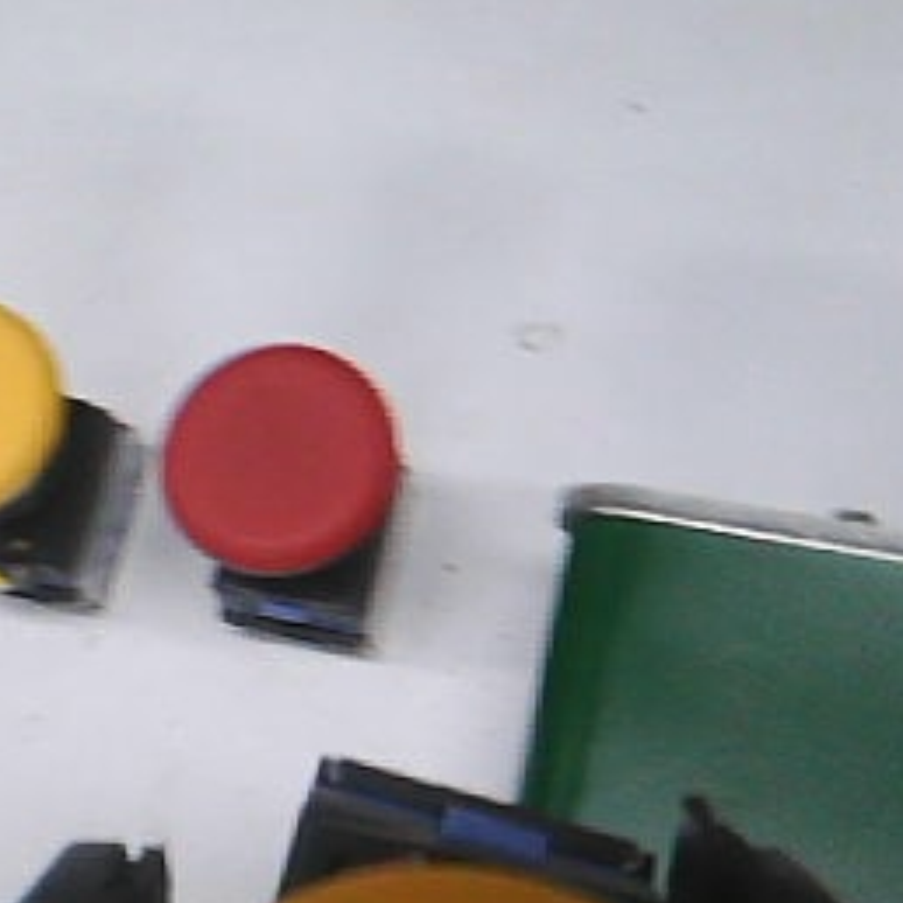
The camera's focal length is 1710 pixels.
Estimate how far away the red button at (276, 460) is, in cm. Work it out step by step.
Physical size ≈ 3.7 cm
Edge pixels: (167, 482), (393, 437)
Size in the image = √((393 − 167)² + (482 − 437)²) = 230 px
Depth = focal length × physical size ÷ size in the image = 1710 × 3.7 ÷ 230 = 27.5 cm
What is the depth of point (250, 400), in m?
0.277
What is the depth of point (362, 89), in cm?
36.8
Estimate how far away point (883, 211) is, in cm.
35.1
